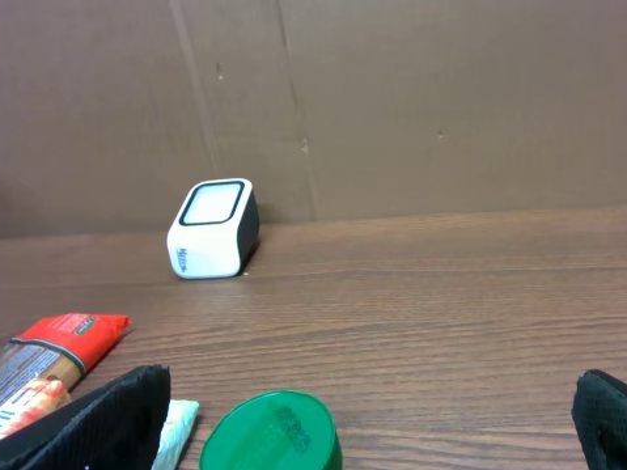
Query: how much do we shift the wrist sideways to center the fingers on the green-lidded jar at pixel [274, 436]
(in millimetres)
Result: left by 49 mm
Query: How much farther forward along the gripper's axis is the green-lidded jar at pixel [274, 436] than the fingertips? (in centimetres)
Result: roughly 7.5 cm
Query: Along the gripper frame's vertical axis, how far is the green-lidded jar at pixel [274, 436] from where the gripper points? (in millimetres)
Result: down by 105 mm
